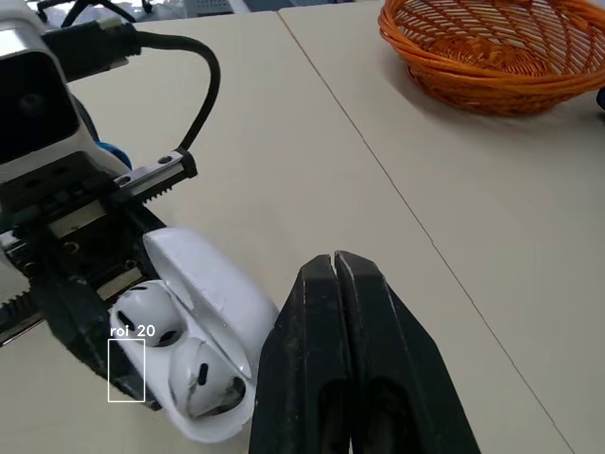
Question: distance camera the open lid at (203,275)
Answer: 99 mm.

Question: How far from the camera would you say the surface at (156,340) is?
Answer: 96 mm.

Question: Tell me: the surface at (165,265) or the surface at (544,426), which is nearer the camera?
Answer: The surface at (165,265).

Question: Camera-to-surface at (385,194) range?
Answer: 360 mm.

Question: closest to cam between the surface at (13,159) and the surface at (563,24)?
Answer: The surface at (13,159).

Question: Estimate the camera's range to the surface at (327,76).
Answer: 494 mm.

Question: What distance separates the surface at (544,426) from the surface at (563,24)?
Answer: 523 mm.

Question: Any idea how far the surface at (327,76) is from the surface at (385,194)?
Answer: 223 mm.

